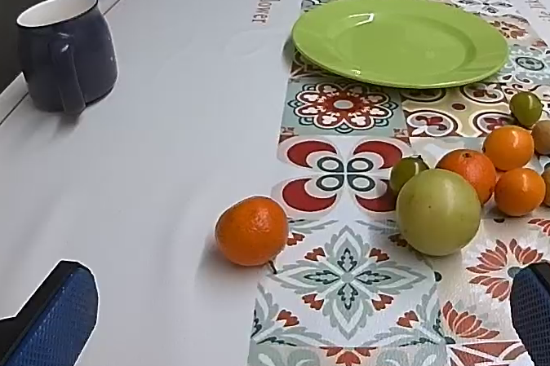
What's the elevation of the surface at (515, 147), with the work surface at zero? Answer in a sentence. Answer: Its height is 2.4 cm.
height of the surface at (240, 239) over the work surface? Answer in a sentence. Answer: Its height is 2.8 cm.
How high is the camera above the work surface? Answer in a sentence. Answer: It's 22.2 cm up.
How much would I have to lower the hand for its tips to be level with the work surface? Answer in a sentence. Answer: I'd estimate 12.0 cm.
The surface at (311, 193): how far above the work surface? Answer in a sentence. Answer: It's 0.0 cm up.
